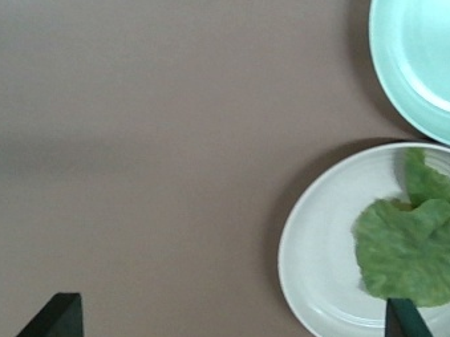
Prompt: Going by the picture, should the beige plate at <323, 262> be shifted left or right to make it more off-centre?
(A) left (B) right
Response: B

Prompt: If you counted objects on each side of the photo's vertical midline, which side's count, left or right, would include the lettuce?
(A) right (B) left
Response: A

